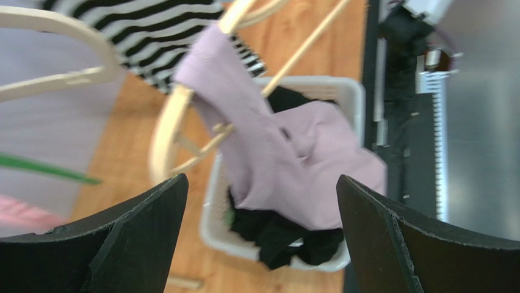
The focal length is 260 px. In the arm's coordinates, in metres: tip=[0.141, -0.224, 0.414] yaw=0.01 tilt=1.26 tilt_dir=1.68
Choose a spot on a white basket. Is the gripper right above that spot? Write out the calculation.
White basket: at (324, 88)
Going straight down, the gripper lands at: (306, 218)
Offset right in the picture ~ 0.030 m
Offset up in the picture ~ 0.266 m
Picture right, in the arm's axes = (cos(yaw), sin(yaw)) = (cos(0.01), sin(0.01)) = (1.000, 0.010)
Picture up, in the arm's axes = (-sin(yaw), cos(yaw)) = (-0.010, 1.000)
Move = offset right * picture right + offset up * picture up = 0.030 * (1.000, 0.010) + 0.266 * (-0.010, 1.000) = (0.027, 0.266) m
Goal = tip + move = (0.141, -0.224) + (0.027, 0.266) = (0.168, 0.042) m
Length of the move = sqrt(0.027**2 + 0.266**2) = 0.267 m
Lined up (within 0.02 m)? 0.267 >= 0.02, so no
